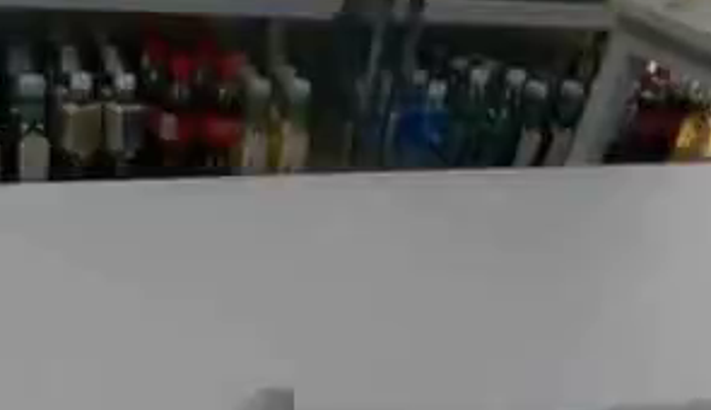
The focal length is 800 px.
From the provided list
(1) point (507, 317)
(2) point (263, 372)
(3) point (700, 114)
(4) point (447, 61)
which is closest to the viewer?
(2) point (263, 372)

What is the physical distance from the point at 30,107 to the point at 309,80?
19.00 inches

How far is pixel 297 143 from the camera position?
1.35 meters

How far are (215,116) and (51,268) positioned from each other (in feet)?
3.04

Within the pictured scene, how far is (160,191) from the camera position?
44.6 cm

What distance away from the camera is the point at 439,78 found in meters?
1.50

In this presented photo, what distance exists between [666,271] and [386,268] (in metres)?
0.17

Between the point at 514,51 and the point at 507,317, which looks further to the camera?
the point at 514,51

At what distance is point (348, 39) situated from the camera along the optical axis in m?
1.30

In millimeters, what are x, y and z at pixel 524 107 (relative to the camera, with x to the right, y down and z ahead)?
(298, -175, 1550)

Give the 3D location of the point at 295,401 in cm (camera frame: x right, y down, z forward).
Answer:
(-2.5, 7.9, 31.4)

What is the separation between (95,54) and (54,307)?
1.00 metres

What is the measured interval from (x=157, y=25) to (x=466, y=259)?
1.00 meters

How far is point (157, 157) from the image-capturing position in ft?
4.12

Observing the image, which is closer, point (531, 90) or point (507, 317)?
point (507, 317)

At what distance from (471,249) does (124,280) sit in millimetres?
198

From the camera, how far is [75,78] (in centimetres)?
115.5

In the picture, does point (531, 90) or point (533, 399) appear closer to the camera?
point (533, 399)

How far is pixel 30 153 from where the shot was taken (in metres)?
1.14

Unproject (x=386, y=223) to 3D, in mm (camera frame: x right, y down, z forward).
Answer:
(16, 11, 470)

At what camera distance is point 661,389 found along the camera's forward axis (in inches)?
14.90

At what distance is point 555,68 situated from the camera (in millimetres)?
1614

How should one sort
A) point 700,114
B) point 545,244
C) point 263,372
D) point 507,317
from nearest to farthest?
1. point 263,372
2. point 507,317
3. point 545,244
4. point 700,114
